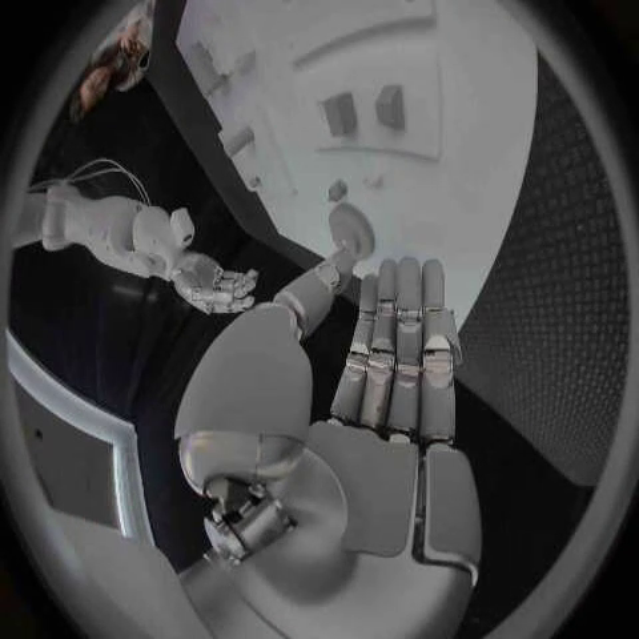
For my depth test, please say which of the board located at (454, 148) and the point at (304, 256) is the farther object.
Answer: The point at (304, 256).
distance the point at (304, 256) and the board located at (454, 148)
Measure in millimetres. No need to be exact. Write numbers in words.
Answer: Three hundred fifty-two millimetres.
does the point at (222, 276) sit further than 160 millimetres away from the lens
Answer yes or no.
Answer: Yes.
So how much further back is the point at (228, 192) than the point at (463, 205), then (millimetres)? No need to be exact. Write numbers in words.
Answer: Three hundred seventy-three millimetres.
depth of the point at (438, 246)
Measure in millimetres. No need to be exact. Write numbers in words.
Answer: One hundred thirty-five millimetres.
Along the viewing direction, how far away is the point at (374, 195) (millimetres)? No need to be exact. Write numbers in words.
Answer: One hundred forty-eight millimetres.
the depth at the point at (302, 168) (millimetres)? No need to be exact. Write numbers in words.
Answer: One hundred eighty-four millimetres.
Using depth, how far is the point at (463, 205) from the point at (302, 168) (millimetres)? No need to be exact. Write numbers in words.
Answer: One hundred sixty-nine millimetres.
